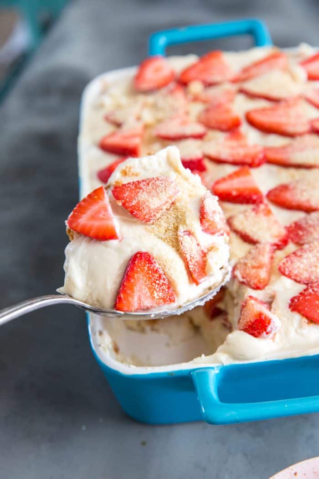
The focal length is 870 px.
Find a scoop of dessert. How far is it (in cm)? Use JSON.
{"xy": [146, 238], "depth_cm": 46.2}
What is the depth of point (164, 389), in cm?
46.7
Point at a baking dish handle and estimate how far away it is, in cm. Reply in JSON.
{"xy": [209, 34], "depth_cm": 68.7}
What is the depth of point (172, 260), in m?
0.457
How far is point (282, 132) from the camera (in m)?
0.564
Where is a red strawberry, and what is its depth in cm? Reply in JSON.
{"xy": [146, 197], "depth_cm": 46.9}
